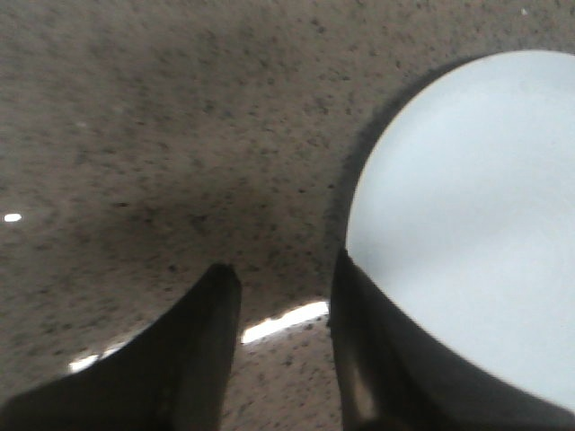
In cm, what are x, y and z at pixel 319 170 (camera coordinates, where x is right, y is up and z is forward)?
(1.4, 1.1, 19.3)

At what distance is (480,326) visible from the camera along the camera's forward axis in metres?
0.20

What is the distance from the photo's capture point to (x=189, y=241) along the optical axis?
0.603ft

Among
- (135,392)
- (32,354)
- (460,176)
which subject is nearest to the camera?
(135,392)

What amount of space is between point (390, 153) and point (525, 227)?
77 mm

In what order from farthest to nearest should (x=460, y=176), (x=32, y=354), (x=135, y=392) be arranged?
(x=460, y=176), (x=32, y=354), (x=135, y=392)

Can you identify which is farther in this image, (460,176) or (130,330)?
(460,176)

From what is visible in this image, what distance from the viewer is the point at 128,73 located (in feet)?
0.60

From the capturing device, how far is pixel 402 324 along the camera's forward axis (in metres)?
0.09

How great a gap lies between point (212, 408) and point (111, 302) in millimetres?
99

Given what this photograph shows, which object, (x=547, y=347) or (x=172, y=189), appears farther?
(x=547, y=347)

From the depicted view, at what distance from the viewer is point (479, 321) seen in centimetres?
20.0

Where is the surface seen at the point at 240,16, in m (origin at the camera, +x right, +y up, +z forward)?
(-0.021, 0.077, 0.190)

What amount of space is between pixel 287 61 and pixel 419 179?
78 mm

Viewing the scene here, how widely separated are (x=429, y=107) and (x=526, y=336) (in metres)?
0.11

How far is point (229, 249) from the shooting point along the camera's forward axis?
0.611 feet

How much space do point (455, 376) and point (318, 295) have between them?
0.404 ft

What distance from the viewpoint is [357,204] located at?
175 millimetres

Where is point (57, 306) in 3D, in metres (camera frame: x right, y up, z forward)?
(-0.091, -0.044, 0.176)

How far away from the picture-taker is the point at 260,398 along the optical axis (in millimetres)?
186

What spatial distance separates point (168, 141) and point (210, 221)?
0.124 feet

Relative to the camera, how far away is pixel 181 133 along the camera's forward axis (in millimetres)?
185

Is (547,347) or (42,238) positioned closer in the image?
(42,238)
